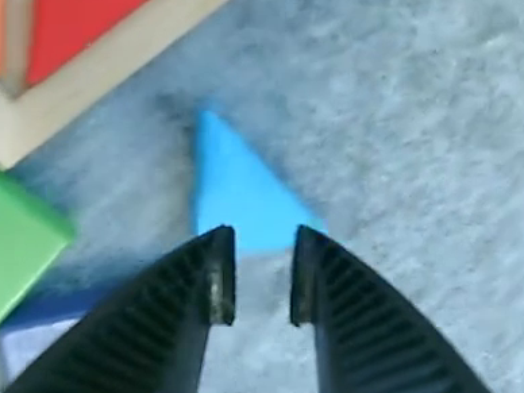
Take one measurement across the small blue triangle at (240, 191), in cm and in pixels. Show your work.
Real size ≈ 2.2 cm
Edge pixels: (196, 233), (267, 166)
Size in the image = √((267 − 196)² + (233 − 166)²) = 98 px
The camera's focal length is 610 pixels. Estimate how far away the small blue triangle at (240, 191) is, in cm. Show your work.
Distance from the camera = focal length × real size ÷ size in the image = 610 × 2.2 ÷ 98 = 13.7 cm
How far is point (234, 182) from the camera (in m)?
0.134
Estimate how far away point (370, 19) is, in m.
0.141
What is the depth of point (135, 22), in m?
0.119
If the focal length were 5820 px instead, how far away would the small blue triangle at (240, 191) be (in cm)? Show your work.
Distance from the camera = focal length × real size ÷ size in the image = 5820 × 2.2 ÷ 98 = 130.7 cm
